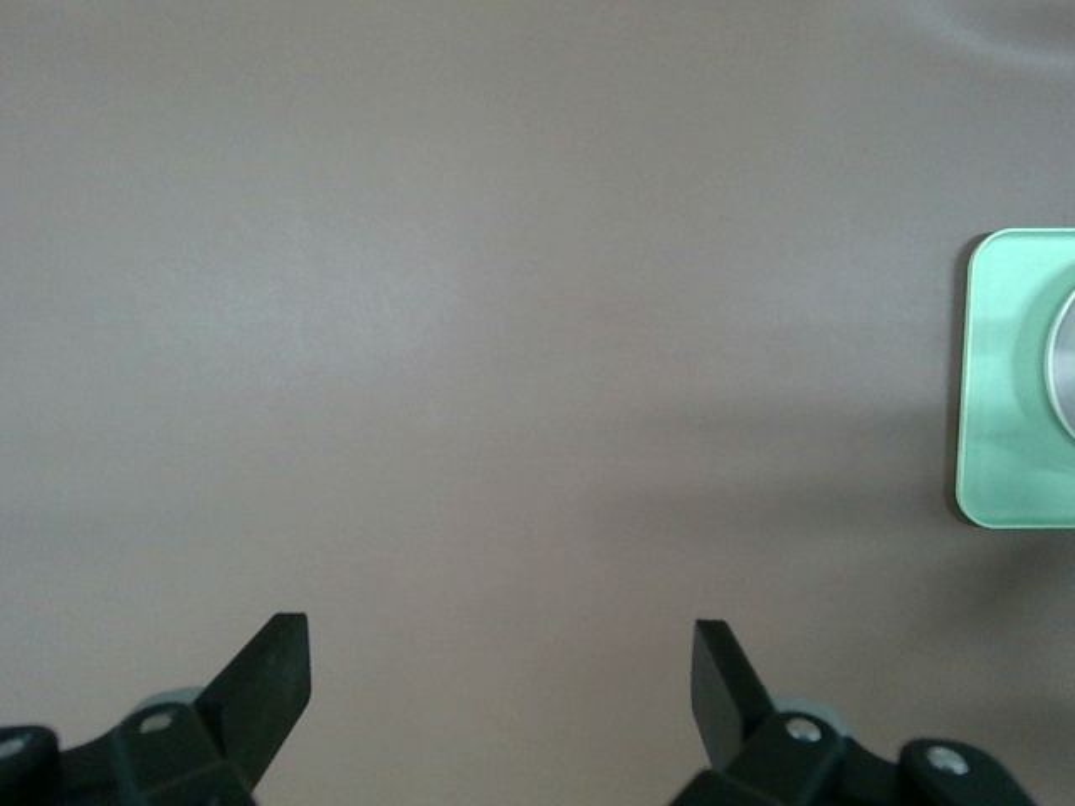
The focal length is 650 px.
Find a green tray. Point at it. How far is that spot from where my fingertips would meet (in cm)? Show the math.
Where the fingertips would meet: pixel (501, 656), depth ≈ 16.4 cm
Green tray: pixel (1017, 380), depth ≈ 57.8 cm
Ahead = object depth - fingertip depth = 57.8 - 16.4 = 41.4 cm
Right of the fingertips ≈ 43.5 cm
Down from the fingertips ≈ -8.9 cm
Distance = sqrt(ahead^2 + right^2 + down^2) = sqrt(41.4^2 + 43.5^2 + (-8.9)^2) = 60.7 cm
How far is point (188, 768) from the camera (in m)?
0.095
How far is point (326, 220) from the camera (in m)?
0.568
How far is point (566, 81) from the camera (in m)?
0.560
